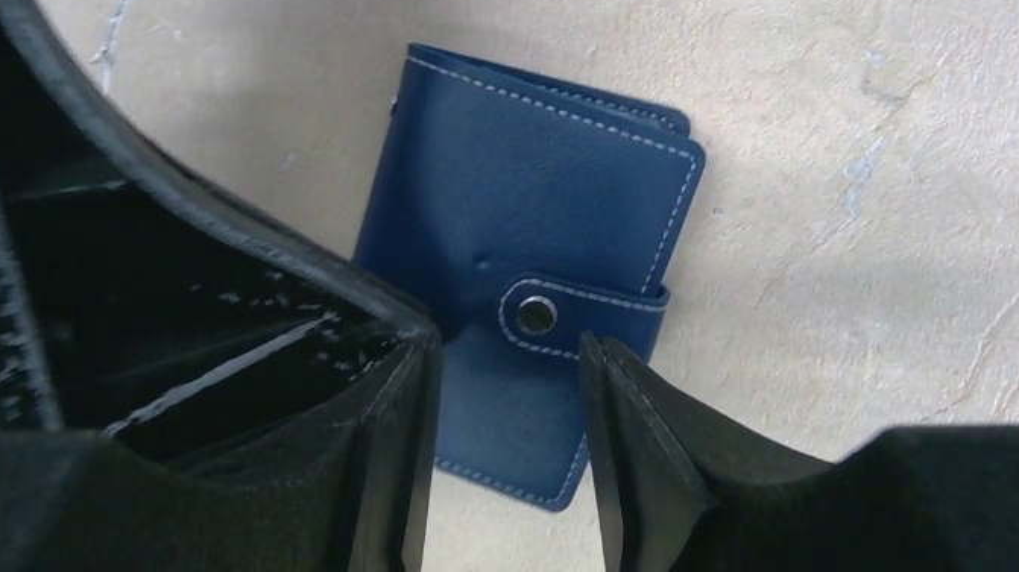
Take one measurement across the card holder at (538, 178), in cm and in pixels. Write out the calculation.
Actual size ≈ 7.8 cm
Opposite edges: (359, 242), (659, 321)
Apparent size = √((659 − 359)² + (321 − 242)²) = 310 px
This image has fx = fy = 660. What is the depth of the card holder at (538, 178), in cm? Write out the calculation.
Distance from the camera = focal length × actual size / apparent size = 660 × 7.8 / 310 = 16.6 cm
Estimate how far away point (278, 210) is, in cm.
18.4
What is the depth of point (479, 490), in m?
0.19
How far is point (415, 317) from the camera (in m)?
0.15
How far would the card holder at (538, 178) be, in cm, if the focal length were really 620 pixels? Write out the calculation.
Distance from the camera = focal length × actual size / apparent size = 620 × 7.8 / 310 = 15.6 cm
